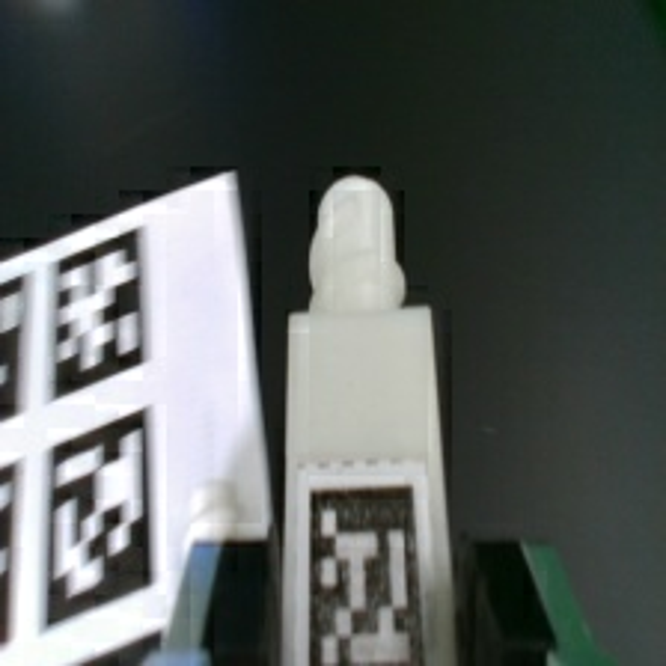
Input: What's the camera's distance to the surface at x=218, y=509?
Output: About 176 mm
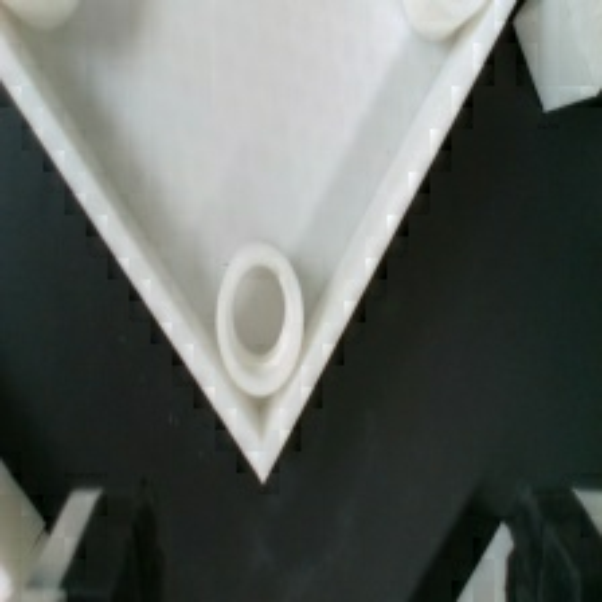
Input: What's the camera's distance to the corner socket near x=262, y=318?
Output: About 183 mm
